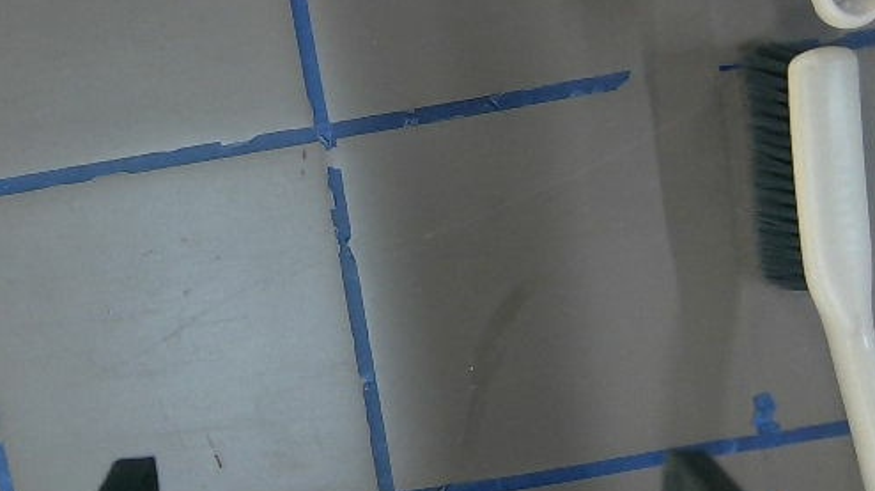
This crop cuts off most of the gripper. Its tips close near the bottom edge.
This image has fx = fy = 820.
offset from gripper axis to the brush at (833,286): right: 26cm / down: 3cm
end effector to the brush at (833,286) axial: 30cm
